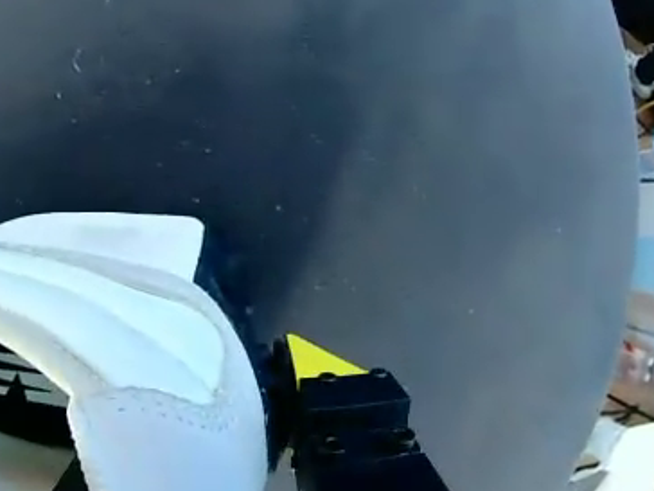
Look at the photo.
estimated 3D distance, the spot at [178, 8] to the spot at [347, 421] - 15.5 cm
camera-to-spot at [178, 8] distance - 12.3 cm
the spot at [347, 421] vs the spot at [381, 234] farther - The spot at [381, 234]
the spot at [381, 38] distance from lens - 14.6 cm
